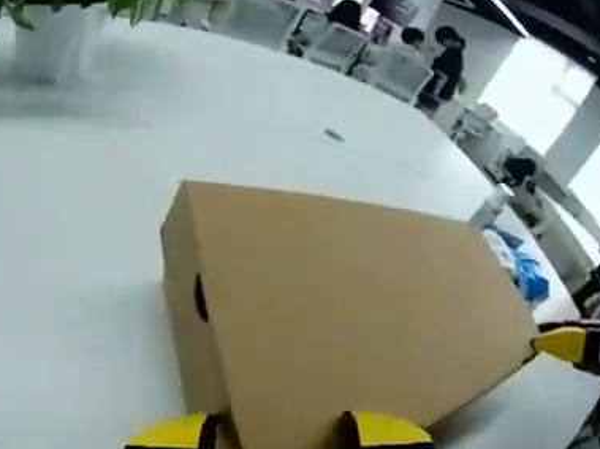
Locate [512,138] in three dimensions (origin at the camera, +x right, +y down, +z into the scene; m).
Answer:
(3.142, -1.381, 4.163)

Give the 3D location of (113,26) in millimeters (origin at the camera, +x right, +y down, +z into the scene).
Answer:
(-467, -550, 674)

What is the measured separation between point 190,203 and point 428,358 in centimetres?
14.5

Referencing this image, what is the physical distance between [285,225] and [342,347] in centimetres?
6.7

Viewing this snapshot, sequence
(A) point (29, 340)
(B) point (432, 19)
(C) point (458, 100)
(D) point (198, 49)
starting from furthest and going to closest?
(B) point (432, 19)
(C) point (458, 100)
(D) point (198, 49)
(A) point (29, 340)

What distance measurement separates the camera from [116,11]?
27.7 centimetres

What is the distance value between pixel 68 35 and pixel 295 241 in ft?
1.450

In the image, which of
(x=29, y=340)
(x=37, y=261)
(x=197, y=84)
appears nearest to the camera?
(x=29, y=340)

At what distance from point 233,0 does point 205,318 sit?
208.4 cm

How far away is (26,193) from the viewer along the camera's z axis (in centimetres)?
22.2

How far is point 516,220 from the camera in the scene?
846 millimetres

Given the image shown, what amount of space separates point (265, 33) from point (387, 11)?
2230 mm

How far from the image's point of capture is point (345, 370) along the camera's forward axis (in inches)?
5.09

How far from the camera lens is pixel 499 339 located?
20.6cm

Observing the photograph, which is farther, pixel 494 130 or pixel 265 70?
pixel 494 130

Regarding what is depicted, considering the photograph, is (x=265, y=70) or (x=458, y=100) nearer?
(x=265, y=70)

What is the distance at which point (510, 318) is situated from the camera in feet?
0.774

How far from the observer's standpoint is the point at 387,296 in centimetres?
17.1

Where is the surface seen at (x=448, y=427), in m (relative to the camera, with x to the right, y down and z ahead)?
(0.138, 0.174, 0.238)

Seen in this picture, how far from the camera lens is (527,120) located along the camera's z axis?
4115mm

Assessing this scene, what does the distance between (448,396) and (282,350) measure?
0.096 metres

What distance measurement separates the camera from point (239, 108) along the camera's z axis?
1.661 feet
